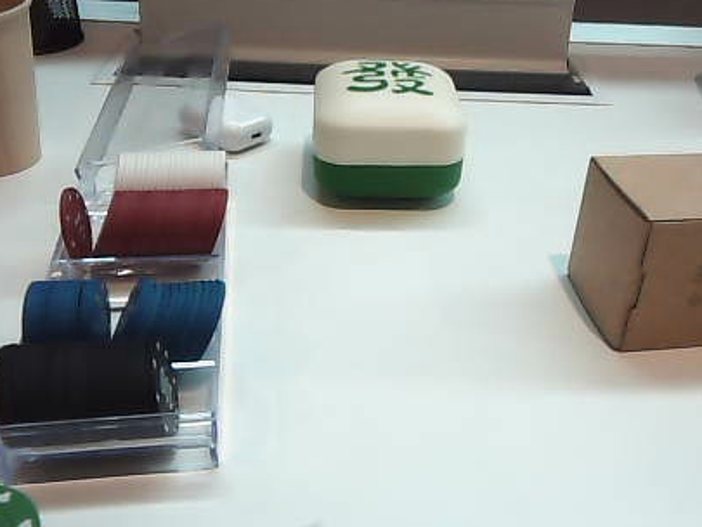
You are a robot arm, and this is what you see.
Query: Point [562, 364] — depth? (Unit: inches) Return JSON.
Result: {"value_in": 13.4}
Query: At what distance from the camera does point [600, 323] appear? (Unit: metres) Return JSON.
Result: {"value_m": 0.359}
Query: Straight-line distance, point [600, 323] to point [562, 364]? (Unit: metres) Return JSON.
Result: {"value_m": 0.034}
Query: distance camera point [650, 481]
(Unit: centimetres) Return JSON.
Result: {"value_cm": 28.6}
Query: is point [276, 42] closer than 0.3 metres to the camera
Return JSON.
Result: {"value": false}
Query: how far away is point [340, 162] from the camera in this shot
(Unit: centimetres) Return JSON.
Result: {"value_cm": 43.5}
